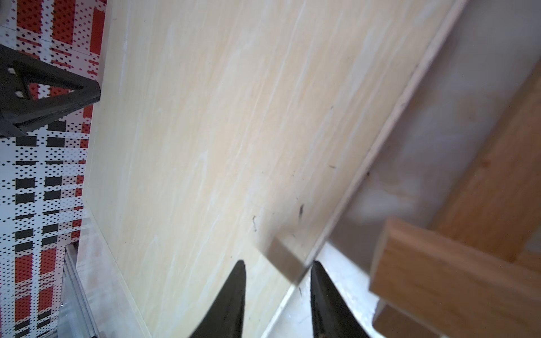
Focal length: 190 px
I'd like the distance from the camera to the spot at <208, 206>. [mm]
I'd estimate 136mm.
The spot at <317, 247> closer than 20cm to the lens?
yep
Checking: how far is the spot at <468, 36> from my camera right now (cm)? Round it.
Maybe 8cm.
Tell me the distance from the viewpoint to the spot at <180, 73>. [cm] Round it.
Roughly 15cm.
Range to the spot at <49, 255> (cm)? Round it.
Its depth is about 43cm.
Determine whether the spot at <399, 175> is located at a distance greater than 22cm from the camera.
nope
